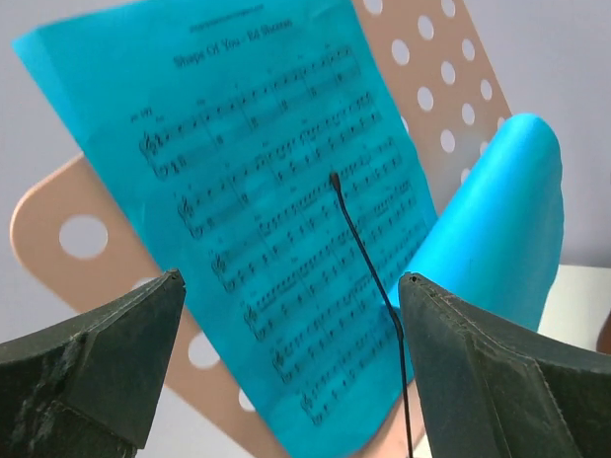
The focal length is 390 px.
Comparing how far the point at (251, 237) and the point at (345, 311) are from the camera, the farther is the point at (345, 311).
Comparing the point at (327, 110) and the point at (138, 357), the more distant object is the point at (327, 110).
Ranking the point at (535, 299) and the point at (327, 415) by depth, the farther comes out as the point at (535, 299).
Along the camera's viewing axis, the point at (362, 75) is 0.284m out.
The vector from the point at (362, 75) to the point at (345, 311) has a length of 0.171m.
